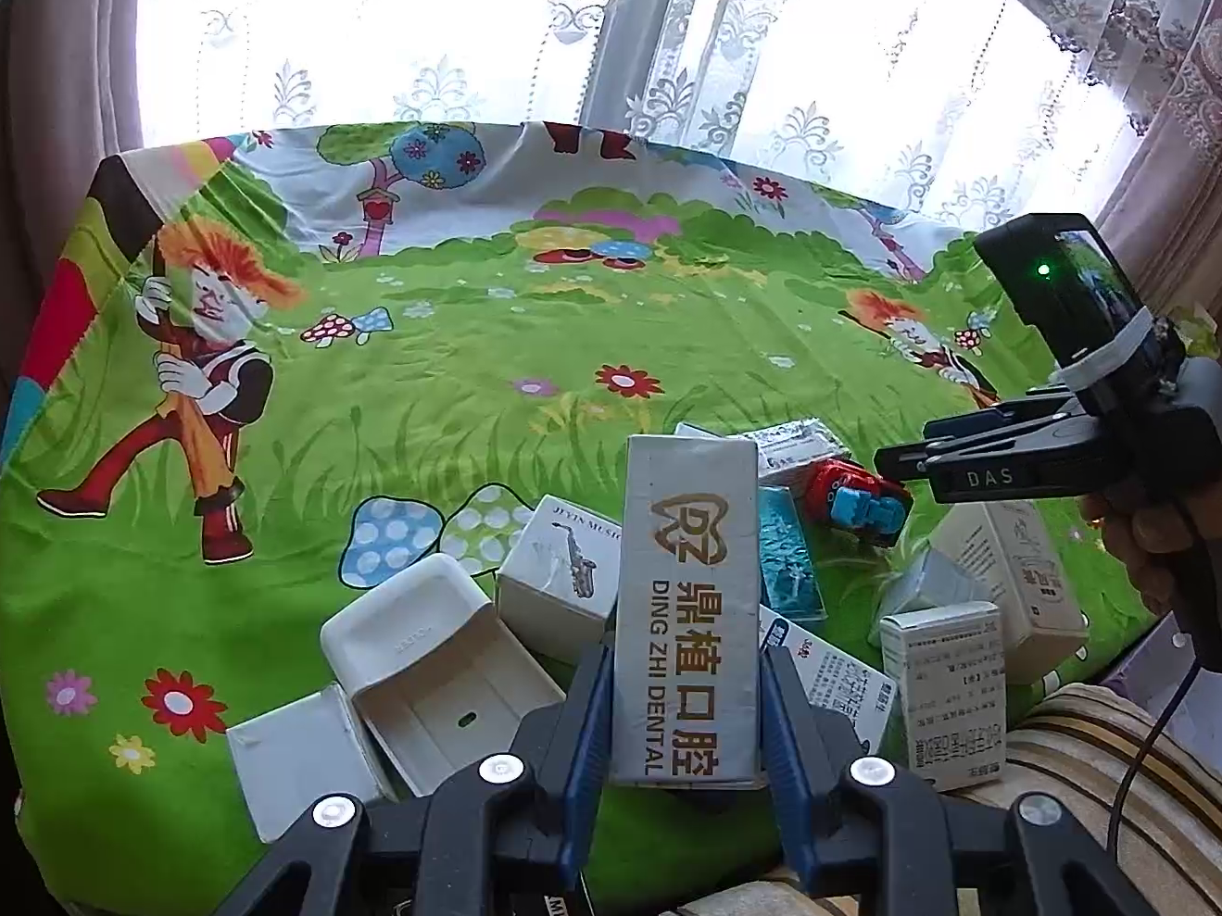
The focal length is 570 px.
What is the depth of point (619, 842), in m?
0.173
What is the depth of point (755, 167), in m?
0.611
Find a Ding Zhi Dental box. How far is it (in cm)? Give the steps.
Pixel: (688, 604)
Edges: (616, 613), (757, 613)
Size in pixels = 757 - 616 = 141 px
Real size ≈ 2.9 cm
Distance = focal length * real size / size in pixels = 570 * 2.9 / 141 = 11.7 cm
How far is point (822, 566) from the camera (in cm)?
28.2
